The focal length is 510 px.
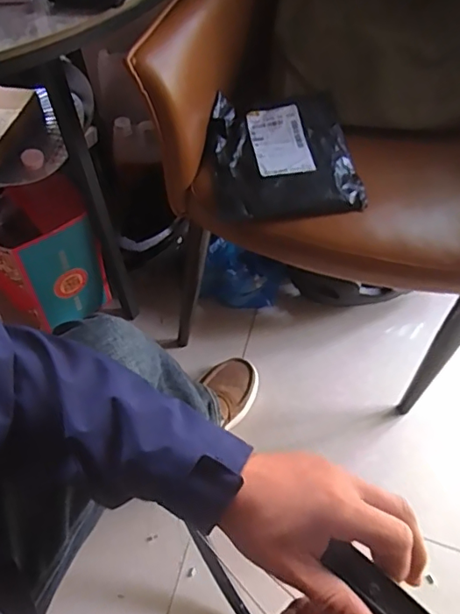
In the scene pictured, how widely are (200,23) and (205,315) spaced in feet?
1.892

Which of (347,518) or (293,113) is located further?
(293,113)

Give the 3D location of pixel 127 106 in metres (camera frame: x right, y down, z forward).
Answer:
(-0.243, -0.473, 1.159)

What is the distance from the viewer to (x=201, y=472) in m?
0.364

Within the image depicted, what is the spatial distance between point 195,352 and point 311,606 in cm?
68.9

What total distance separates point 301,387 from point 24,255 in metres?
0.584

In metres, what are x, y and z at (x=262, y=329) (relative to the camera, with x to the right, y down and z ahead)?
(0.062, 0.048, 1.104)

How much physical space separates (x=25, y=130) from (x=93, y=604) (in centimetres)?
76.3

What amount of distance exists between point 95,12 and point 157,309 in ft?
2.250

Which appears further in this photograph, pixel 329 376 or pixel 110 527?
pixel 329 376

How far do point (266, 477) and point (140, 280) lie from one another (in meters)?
0.758

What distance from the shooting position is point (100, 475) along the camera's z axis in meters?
0.387

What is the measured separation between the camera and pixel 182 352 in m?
1.059

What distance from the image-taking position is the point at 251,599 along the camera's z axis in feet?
2.595

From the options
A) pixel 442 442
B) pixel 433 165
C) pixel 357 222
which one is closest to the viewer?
pixel 357 222

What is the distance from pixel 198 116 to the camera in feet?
2.304

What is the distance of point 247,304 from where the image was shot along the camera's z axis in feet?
3.662

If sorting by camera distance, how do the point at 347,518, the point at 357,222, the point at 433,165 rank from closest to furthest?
1. the point at 347,518
2. the point at 357,222
3. the point at 433,165

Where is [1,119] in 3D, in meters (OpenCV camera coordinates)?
(-0.360, -0.296, 0.746)

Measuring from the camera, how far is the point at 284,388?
102.9 cm

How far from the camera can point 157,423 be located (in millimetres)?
387

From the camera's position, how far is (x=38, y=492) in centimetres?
42.4
